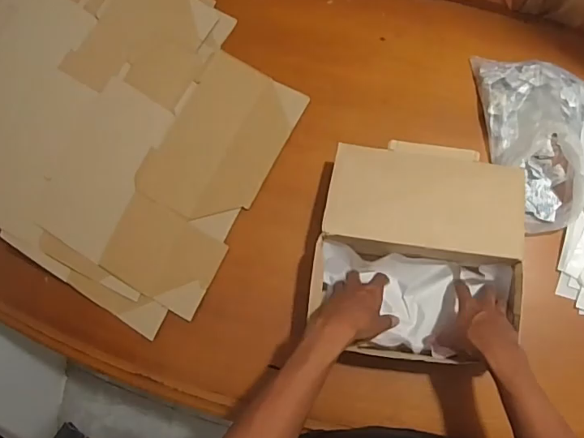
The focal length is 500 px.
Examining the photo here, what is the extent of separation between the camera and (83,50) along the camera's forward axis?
742mm

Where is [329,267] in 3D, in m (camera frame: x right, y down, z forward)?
(0.050, 0.065, 0.672)

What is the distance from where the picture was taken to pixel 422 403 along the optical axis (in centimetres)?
65.6

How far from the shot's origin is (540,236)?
0.683 metres

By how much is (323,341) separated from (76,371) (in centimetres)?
125.7

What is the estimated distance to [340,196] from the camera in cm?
64.3

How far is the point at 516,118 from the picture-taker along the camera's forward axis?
688 millimetres

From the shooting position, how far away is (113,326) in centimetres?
73.7

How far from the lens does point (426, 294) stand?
68.4 centimetres

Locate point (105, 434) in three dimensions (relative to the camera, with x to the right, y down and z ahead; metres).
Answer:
(-0.592, 0.648, 1.344)

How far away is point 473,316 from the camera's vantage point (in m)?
0.559

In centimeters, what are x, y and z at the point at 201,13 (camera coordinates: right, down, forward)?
(-17.0, -34.3, 80.6)

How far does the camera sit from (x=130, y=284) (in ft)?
2.436
